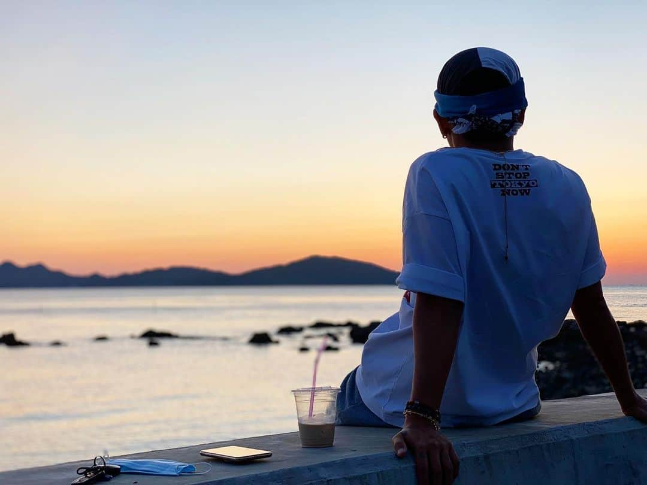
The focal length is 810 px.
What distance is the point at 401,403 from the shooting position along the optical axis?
243 centimetres

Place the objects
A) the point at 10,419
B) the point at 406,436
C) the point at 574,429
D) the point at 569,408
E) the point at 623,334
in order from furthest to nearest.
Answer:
the point at 10,419
the point at 623,334
the point at 569,408
the point at 574,429
the point at 406,436

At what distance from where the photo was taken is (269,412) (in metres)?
21.7

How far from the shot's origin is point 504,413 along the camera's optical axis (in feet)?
8.21

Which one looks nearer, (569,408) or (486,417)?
(486,417)

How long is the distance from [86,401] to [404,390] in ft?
79.6

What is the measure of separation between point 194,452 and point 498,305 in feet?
3.15

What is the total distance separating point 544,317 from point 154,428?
1804 cm

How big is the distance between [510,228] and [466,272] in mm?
184

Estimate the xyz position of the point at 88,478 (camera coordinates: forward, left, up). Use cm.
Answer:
(192, 56, -56)

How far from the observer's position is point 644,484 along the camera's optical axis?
2.60m

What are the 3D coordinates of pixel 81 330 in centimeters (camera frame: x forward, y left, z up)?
(6262, 1871, -682)

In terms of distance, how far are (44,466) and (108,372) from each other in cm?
3361

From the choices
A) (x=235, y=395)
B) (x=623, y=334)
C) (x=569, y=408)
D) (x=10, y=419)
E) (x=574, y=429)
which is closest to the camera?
(x=574, y=429)

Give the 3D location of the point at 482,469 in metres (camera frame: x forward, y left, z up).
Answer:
(2.24, -0.44, -0.63)

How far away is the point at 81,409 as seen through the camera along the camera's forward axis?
23.6 m

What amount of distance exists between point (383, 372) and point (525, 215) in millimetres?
636

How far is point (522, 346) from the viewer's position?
2.40 m

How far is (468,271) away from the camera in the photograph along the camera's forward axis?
2252 mm

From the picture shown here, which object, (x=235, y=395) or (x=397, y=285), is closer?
(x=397, y=285)

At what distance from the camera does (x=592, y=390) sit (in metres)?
8.18

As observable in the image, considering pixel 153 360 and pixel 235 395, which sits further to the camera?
pixel 153 360

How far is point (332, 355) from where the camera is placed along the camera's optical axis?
40250 millimetres
